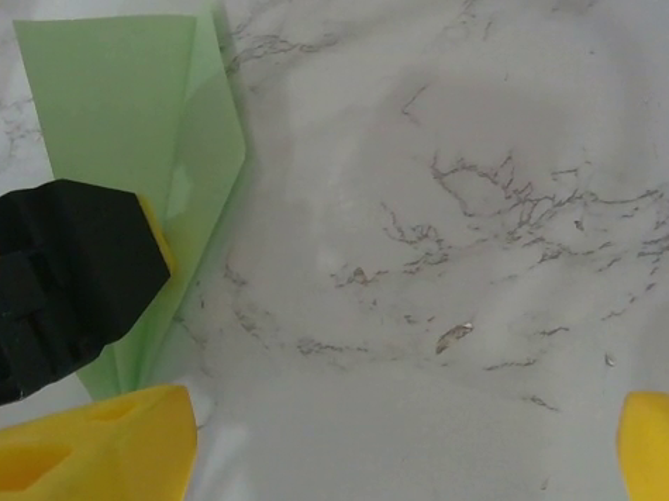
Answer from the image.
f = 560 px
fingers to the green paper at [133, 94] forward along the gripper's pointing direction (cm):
19.5
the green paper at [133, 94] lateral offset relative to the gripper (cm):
13.5 to the left
